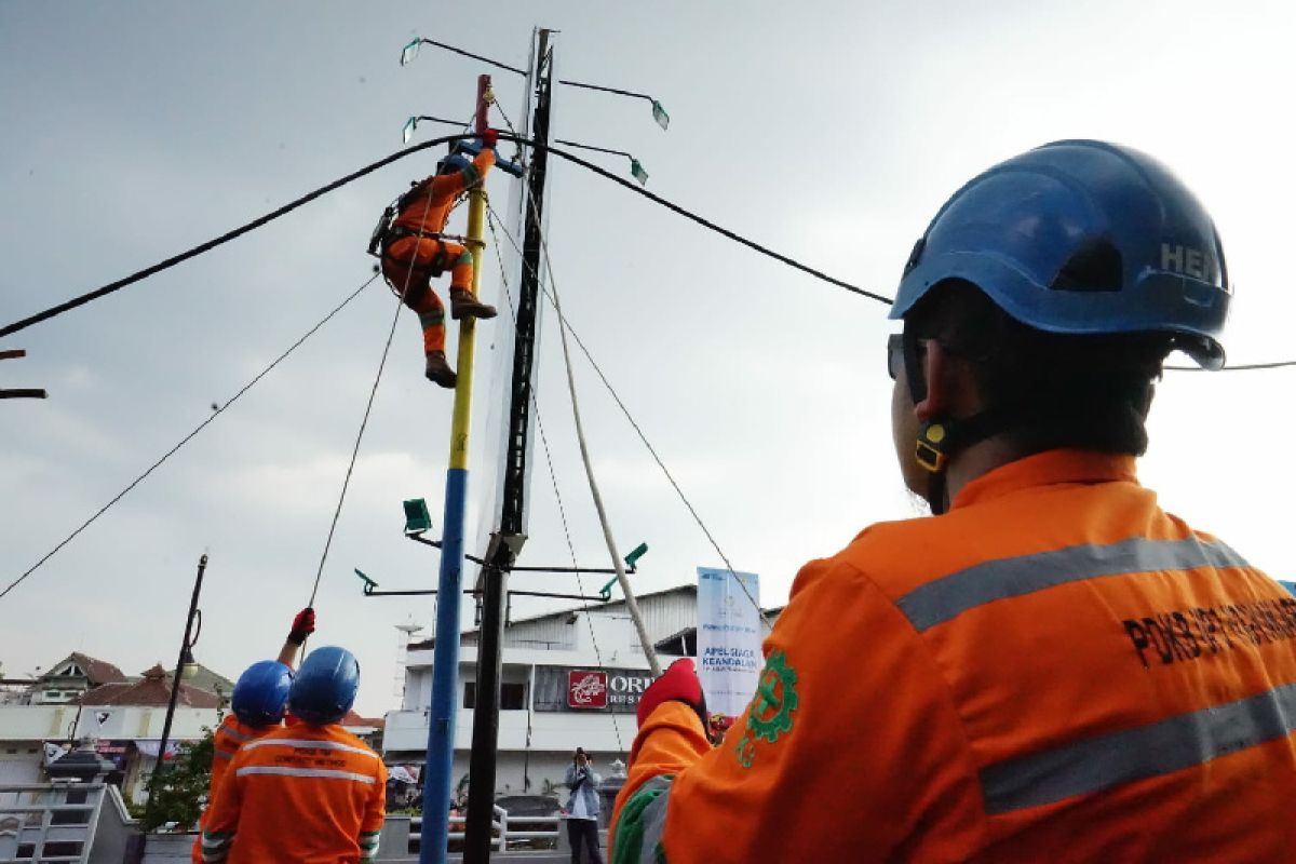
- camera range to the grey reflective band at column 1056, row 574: 35.3 inches.
